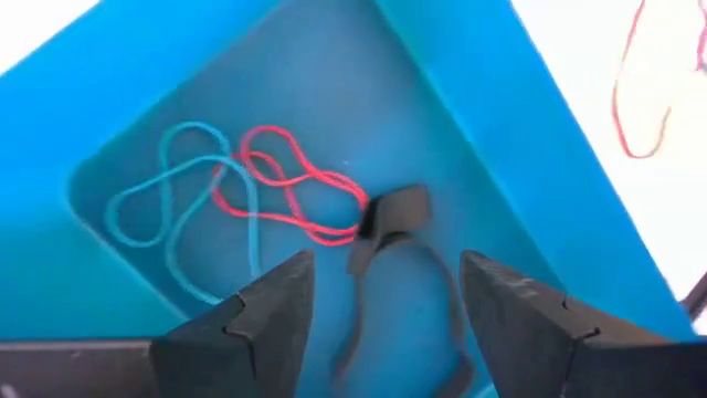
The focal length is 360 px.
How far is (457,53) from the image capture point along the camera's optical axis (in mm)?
148

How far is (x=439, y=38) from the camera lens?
0.151m

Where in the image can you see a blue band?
(167,200)

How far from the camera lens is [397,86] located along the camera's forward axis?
6.78 inches

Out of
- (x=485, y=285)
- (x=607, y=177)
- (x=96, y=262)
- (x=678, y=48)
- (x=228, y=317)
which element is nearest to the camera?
(x=228, y=317)

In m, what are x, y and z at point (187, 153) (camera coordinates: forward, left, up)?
(0.159, 0.076, 0.022)

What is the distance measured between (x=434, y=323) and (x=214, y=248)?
0.405 feet

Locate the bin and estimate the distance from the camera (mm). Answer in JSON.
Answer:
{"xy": [519, 166], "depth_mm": 168}

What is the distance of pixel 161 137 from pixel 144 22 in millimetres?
61

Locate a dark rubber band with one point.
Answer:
(386,254)

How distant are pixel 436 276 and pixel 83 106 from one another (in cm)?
17.2

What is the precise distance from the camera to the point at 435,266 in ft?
0.633

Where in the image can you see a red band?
(313, 171)

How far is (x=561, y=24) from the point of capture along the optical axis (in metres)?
0.184

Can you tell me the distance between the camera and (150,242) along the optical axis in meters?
0.162

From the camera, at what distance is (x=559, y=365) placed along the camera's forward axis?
0.063 metres

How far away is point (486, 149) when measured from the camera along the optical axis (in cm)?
18.1

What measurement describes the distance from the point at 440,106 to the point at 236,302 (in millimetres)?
143

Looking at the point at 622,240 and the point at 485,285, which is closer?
the point at 485,285

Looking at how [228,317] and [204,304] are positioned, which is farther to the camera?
[204,304]

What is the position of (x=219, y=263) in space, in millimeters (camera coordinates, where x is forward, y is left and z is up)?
(170, 65, -29)
